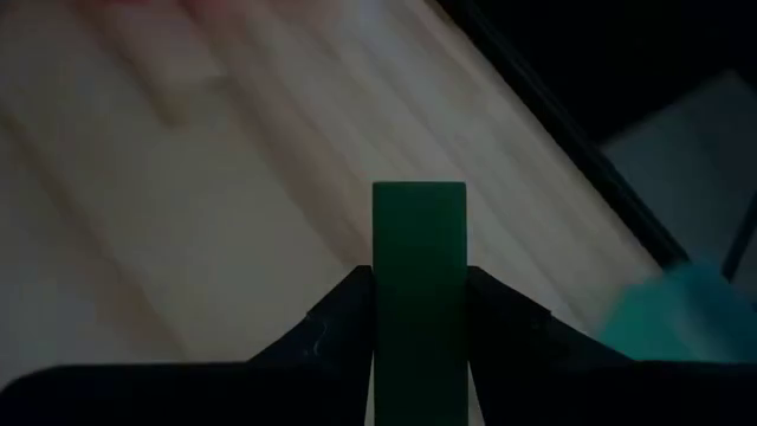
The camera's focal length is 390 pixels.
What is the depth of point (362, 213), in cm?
29.5
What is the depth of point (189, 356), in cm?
22.2
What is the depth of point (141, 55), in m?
0.275
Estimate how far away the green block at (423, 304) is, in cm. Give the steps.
Actual span ≈ 2.1 cm
Opposite edges: (376, 304), (464, 304)
Span in pixels = 464 - 376 = 88 px
Depth = focal length · actual span / span in pixels = 390 · 2.1 / 88 = 9.3 cm
